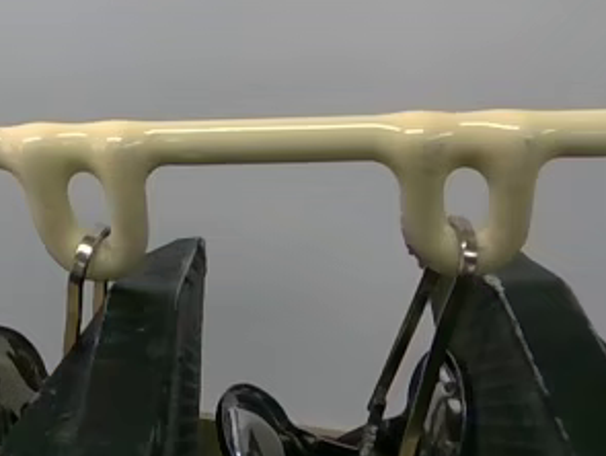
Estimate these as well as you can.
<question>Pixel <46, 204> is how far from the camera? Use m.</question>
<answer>about 0.082 m</answer>
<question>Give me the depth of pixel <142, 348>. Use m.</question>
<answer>about 0.078 m</answer>
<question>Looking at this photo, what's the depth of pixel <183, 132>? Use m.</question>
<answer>about 0.078 m</answer>
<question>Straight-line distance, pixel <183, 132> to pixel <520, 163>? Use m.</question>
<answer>about 0.032 m</answer>
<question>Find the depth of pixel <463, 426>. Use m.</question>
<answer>about 0.088 m</answer>
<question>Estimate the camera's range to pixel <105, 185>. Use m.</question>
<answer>about 0.080 m</answer>
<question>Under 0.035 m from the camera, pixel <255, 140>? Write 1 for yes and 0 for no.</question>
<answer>0</answer>
